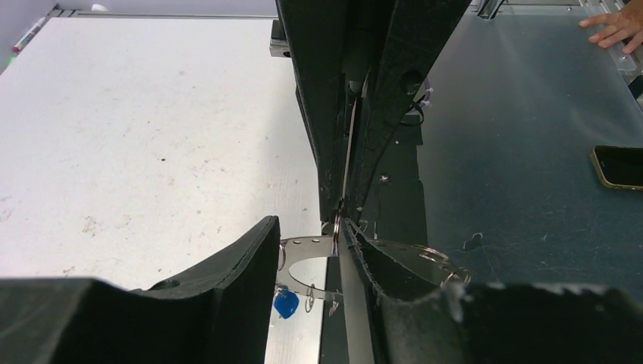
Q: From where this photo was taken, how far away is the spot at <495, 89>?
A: 58.8 cm.
